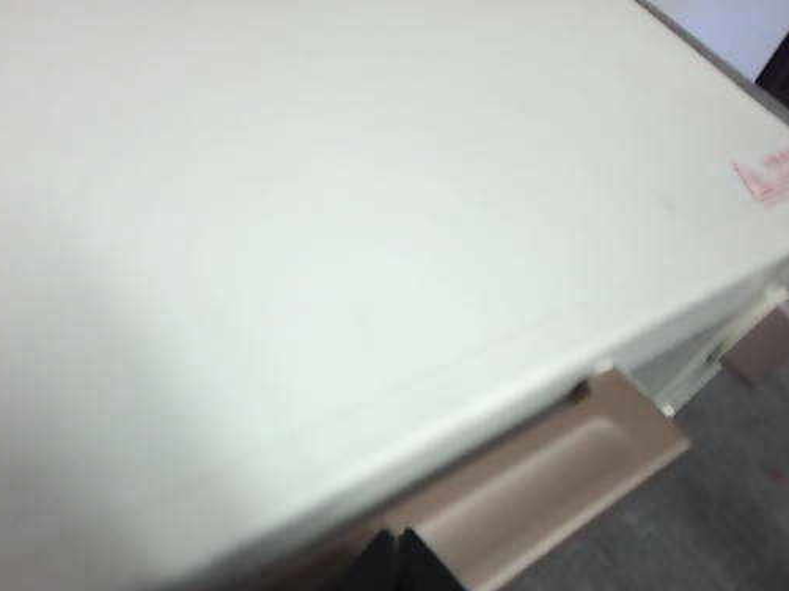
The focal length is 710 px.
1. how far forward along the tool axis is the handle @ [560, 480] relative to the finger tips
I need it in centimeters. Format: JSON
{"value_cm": 2.9}
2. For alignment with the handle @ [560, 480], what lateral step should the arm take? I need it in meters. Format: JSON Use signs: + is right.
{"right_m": 0.033}
